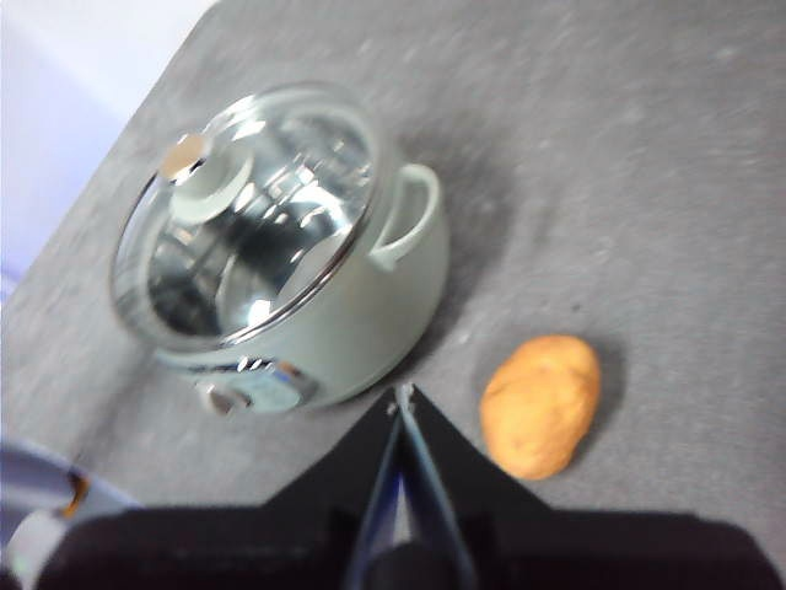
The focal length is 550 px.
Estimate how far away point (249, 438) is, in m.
0.48
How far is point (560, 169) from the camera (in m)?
0.47
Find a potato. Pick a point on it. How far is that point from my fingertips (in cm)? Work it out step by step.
Where the fingertips would meet: at (402, 400), depth ≈ 13.4 cm
Potato: at (540, 403), depth ≈ 32.5 cm
Ahead = object depth - fingertip depth = 32.5 - 13.4 = 19.1 cm
Right of the fingertips ≈ 8.1 cm
Down from the fingertips ≈ 3.9 cm
Distance = sqrt(ahead^2 + right^2 + down^2) = sqrt(19.1^2 + 8.1^2 + 3.9^2) = 21.1 cm
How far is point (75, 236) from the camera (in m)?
0.79
